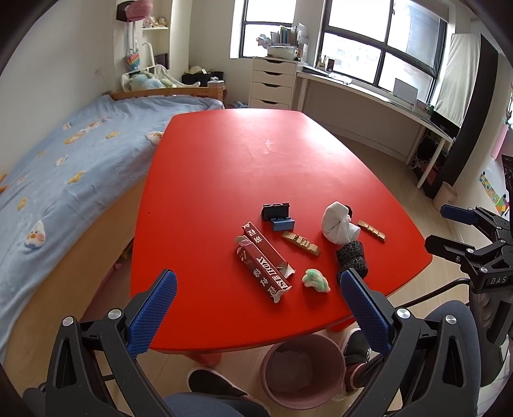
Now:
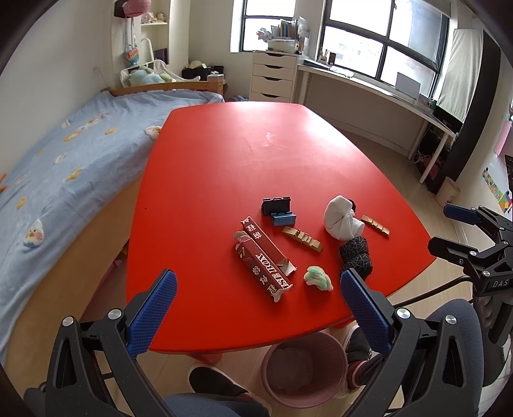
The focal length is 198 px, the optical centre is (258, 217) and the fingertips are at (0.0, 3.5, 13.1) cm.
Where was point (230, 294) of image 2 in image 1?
[232, 295]
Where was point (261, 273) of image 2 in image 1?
[262, 275]
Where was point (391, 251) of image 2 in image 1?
[387, 254]
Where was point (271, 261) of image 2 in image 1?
[271, 264]
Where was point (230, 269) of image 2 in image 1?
[231, 272]
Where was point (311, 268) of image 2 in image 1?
[309, 270]
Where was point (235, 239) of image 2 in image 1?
[236, 243]
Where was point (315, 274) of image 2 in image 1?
[313, 276]
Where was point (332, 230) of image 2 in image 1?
[329, 234]
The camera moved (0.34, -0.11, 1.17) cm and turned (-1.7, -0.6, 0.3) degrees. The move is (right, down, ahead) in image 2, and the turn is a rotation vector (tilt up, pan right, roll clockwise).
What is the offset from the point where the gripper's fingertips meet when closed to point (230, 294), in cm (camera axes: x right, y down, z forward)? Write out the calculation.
Same point in image 1: (232, 295)
Lens distortion: small
Corrected for the turn = (232, 295) rotated by (1.7, 0.6, -0.3) degrees = (235, 288)
Disparity in y = 288 - 294 = -6 px, too small to triangulate
Depth by eye: about 20.6 cm
Right of the camera: about -3.2 cm
Down from the camera: about 8.5 cm
From the fingertips = (right, down, depth) - fingertips = (-3.2, 8.5, 20.6) - (0.0, 3.5, 13.1) = (-3.2, 5.0, 7.5) cm
Is that point where the fingertips would close? no
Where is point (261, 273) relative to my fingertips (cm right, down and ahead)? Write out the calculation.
Same point in image 1: (262, 275)
Lens distortion: small
Corrected for the turn = (262, 275) rotated by (1.7, 0.6, -0.3) degrees = (264, 269)
Disparity in y = 269 - 273 = -4 px, too small to triangulate
Depth by eye: about 21.5 cm
Right of the camera: about 0.3 cm
Down from the camera: about 6.3 cm
From the fingertips = (right, down, depth) - fingertips = (0.3, 6.3, 21.5) - (0.0, 3.5, 13.1) = (0.3, 2.8, 8.4) cm
Is that point where the fingertips would close? no
